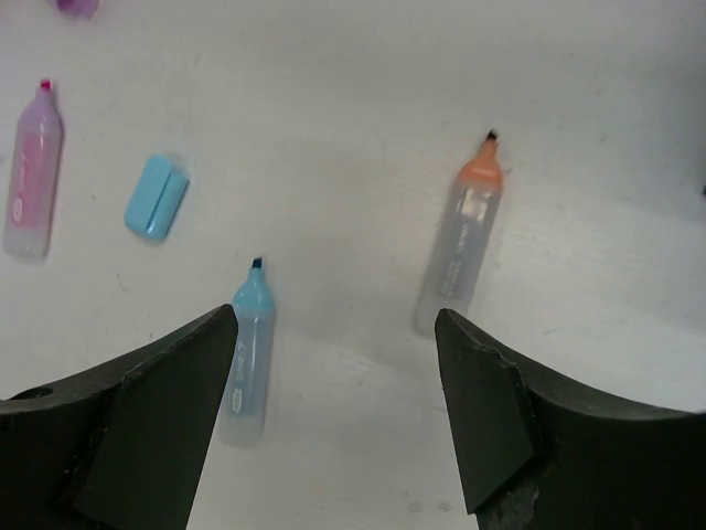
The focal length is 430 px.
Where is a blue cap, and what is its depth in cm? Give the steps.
Pixel: (156, 199)
Opposite edges: (140, 234), (171, 163)
Apparent span = √((171 - 140)² + (234 - 163)²) = 77 px
Real span ≈ 4.2 cm
Distance from the camera = focal length · real span / apparent span = 430 · 4.2 / 77 = 23.5 cm
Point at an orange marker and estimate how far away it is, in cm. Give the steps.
Pixel: (477, 190)
Opposite edges: (442, 309), (494, 130)
Apparent span = √((494 - 442)² + (309 - 130)²) = 186 px
Real span ≈ 9.1 cm
Distance from the camera = focal length · real span / apparent span = 430 · 9.1 / 186 = 21.0 cm
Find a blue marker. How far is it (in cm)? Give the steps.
Pixel: (244, 403)
Opposite edges: (239, 446), (259, 259)
Apparent span = √((259 - 239)² + (446 - 259)²) = 188 px
Real span ≈ 10.9 cm
Distance from the camera = focal length · real span / apparent span = 430 · 10.9 / 188 = 24.9 cm
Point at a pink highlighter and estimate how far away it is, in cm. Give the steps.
Pixel: (38, 140)
Opposite edges: (23, 257), (46, 80)
Apparent span = √((46 - 23)² + (257 - 80)²) = 178 px
Real span ≈ 10.4 cm
Distance from the camera = focal length · real span / apparent span = 430 · 10.4 / 178 = 25.1 cm
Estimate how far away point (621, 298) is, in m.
0.213
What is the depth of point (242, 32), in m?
0.236
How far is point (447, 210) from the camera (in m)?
0.223
